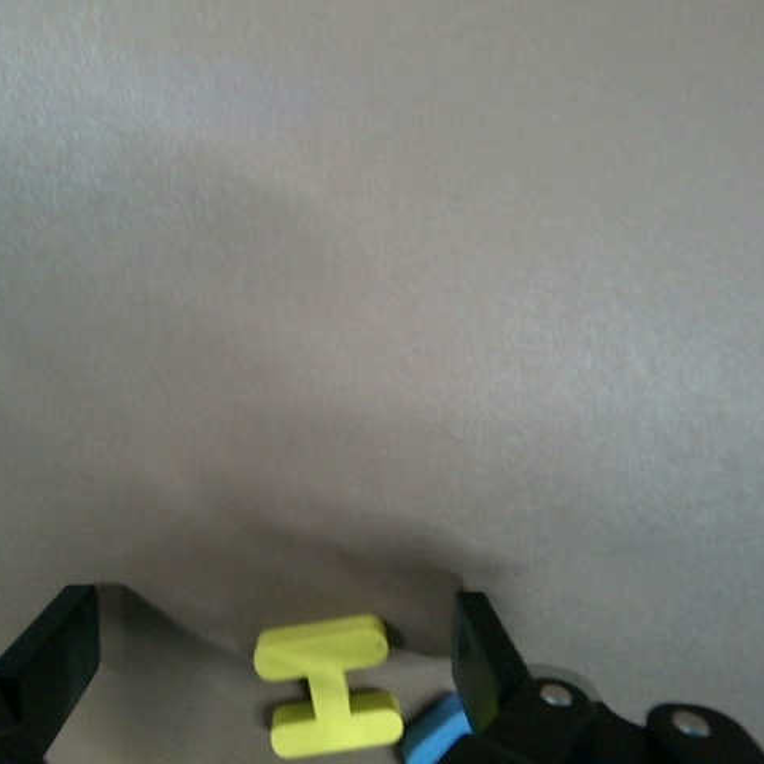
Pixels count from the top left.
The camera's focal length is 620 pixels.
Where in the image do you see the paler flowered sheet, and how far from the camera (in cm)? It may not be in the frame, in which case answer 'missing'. missing
Which way is the yellow letter at (x=327, y=686) from the fingertips, left or right, and how far? It may not be in the frame, in which case answer 'missing'. right 1.3 cm
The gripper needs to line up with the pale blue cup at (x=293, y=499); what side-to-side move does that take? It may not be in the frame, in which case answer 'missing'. missing
